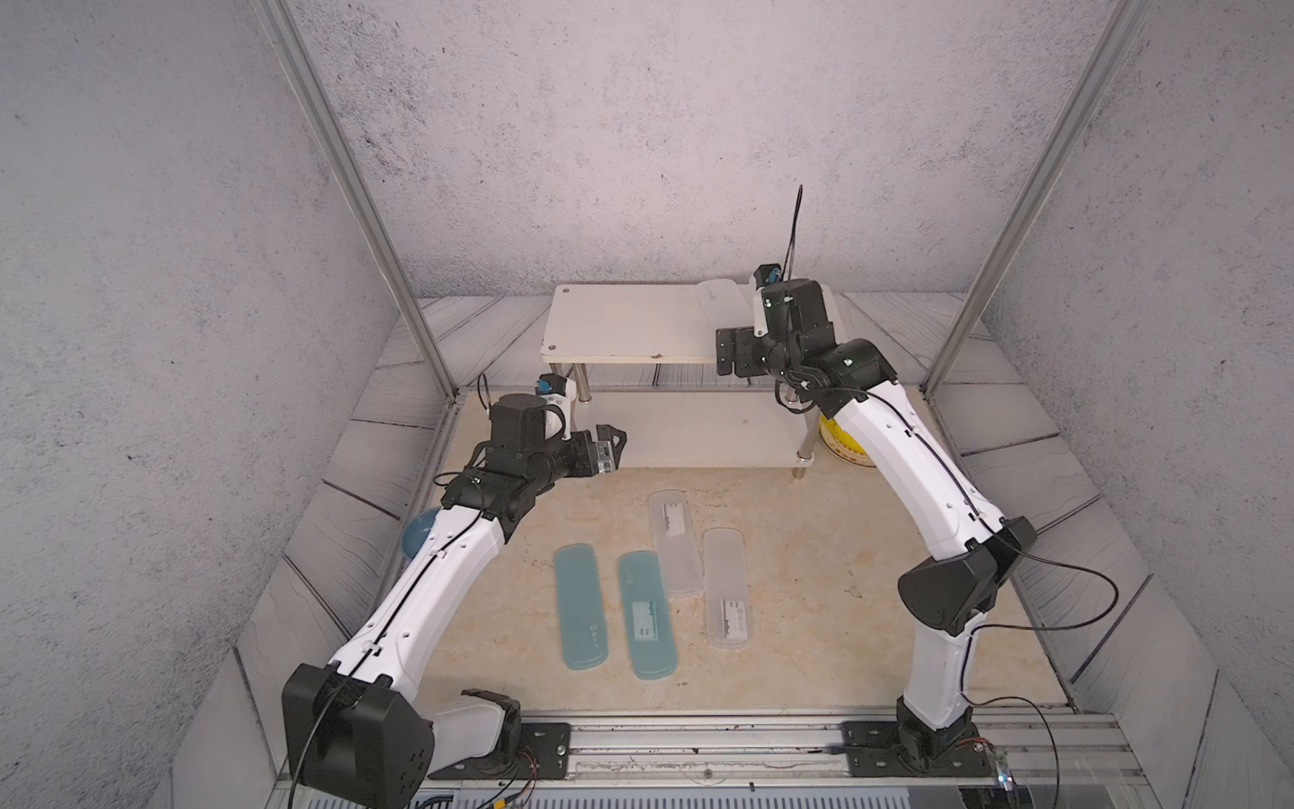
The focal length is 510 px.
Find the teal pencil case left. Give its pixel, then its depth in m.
(585, 636), 0.846 m
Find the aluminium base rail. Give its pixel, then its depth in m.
(766, 750), 0.759 m
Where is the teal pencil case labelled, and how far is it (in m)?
(646, 606), 0.876 m
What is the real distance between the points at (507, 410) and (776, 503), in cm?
63.2
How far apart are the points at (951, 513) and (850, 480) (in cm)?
59.9
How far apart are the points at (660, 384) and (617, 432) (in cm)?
54.4
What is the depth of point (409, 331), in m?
1.106
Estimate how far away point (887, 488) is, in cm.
53.7
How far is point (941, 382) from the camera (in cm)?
122.8
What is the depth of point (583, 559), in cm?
95.3
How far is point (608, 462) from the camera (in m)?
0.700
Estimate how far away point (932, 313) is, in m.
1.119
